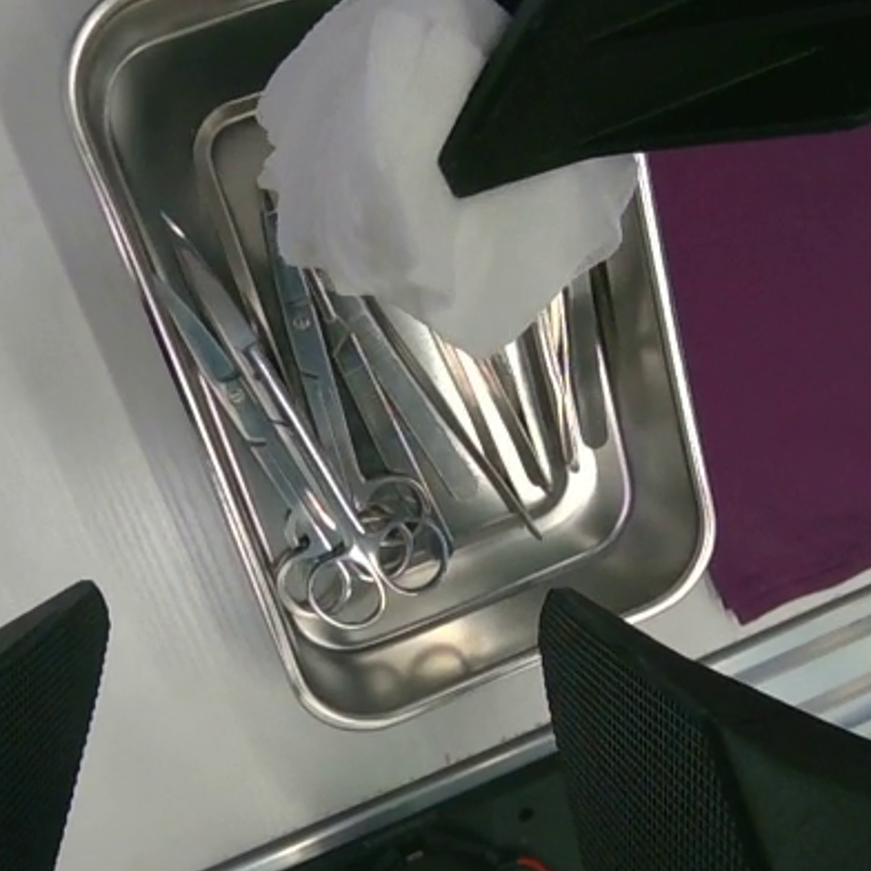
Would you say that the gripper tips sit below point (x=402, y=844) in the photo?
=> No
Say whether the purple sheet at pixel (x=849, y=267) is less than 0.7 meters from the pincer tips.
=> Yes
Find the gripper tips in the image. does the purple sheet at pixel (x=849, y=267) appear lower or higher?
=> Higher
